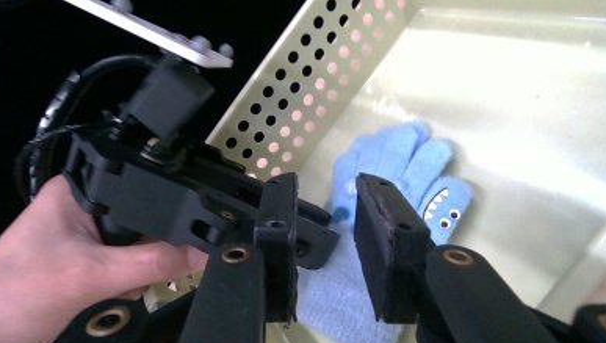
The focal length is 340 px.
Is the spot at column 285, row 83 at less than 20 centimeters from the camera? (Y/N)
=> N.
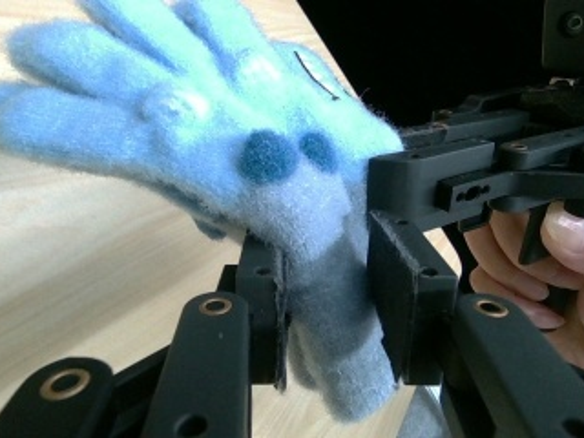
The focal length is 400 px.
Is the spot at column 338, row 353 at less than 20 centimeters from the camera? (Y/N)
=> Y.
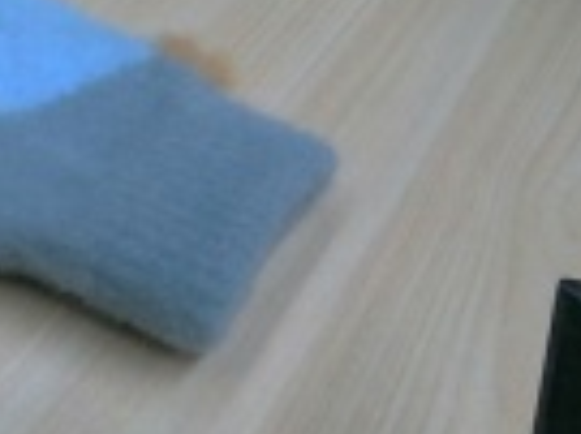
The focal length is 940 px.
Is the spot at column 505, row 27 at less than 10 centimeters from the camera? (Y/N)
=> N.
